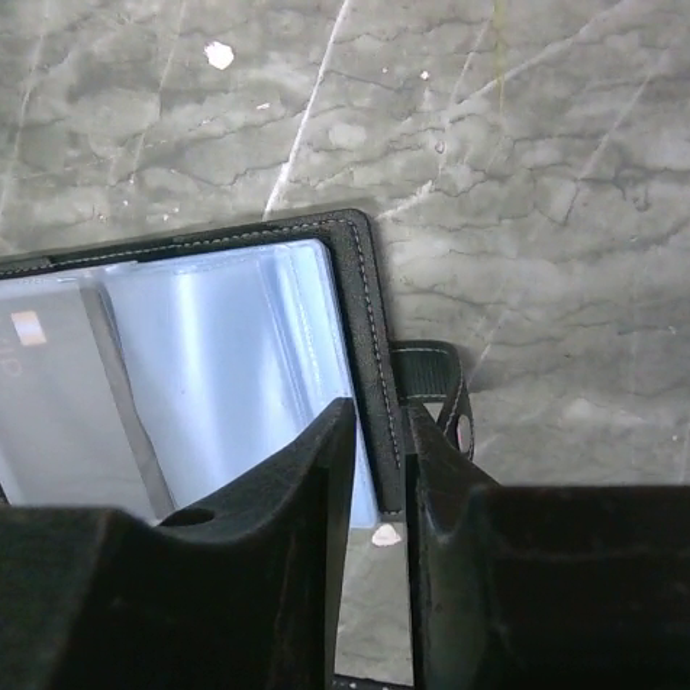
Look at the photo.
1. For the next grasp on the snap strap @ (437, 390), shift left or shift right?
right
